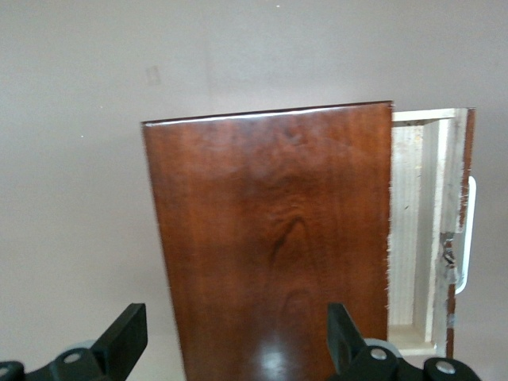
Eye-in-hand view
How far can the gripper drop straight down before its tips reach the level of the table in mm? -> 387 millimeters.
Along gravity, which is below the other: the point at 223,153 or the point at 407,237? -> The point at 407,237.
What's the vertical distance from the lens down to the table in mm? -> 530 millimeters.
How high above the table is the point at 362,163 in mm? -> 210 millimeters.
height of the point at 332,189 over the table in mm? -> 210 millimeters.
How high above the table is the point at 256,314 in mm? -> 211 millimeters.
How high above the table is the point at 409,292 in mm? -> 121 millimeters.
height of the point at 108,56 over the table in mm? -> 0 millimeters.
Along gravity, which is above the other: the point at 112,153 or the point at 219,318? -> The point at 219,318.
